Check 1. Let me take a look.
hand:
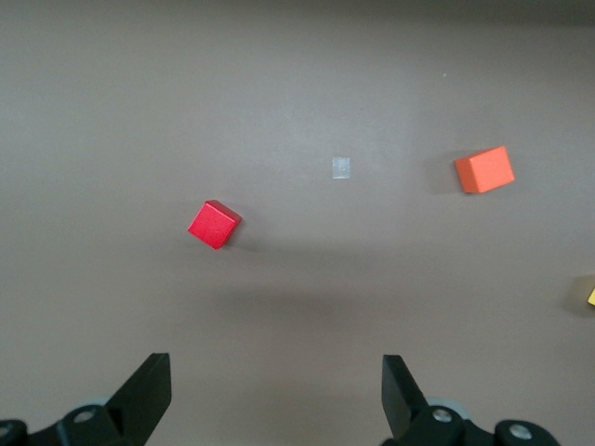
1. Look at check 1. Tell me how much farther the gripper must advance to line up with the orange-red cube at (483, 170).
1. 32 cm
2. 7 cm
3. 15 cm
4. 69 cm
1
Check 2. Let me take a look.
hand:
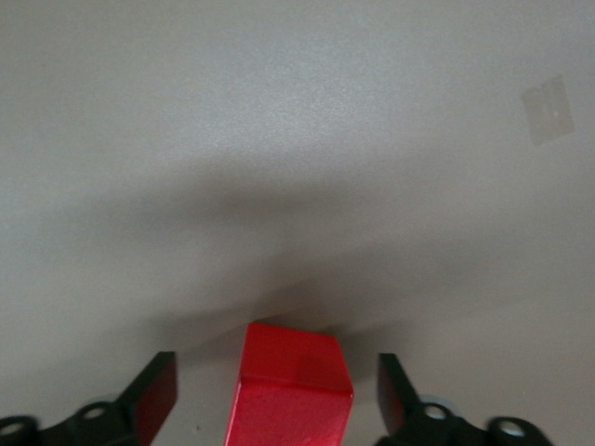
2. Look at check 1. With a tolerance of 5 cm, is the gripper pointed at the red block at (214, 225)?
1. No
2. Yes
1
